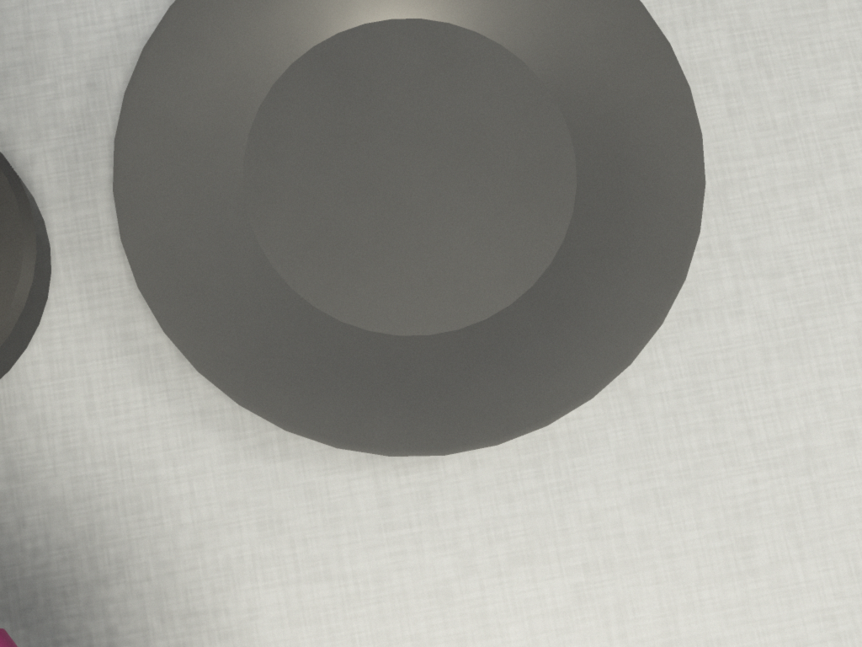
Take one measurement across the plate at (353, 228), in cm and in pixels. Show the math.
Actual size ≈ 23.9 cm
Edge pixels: (119, 228), (699, 228)
Size in the image = 699 − 119 = 580 px
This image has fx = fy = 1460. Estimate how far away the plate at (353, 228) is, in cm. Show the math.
Depth = focal length × actual size / size in the image = 1460 × 23.9 / 580 = 60.2 cm
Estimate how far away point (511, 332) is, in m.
0.60
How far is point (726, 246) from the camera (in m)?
0.62
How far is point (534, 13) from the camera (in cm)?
63.3
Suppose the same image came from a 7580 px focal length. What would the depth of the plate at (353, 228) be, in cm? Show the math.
Depth = focal length × actual size / size in the image = 7580 × 23.9 / 580 = 312.3 cm
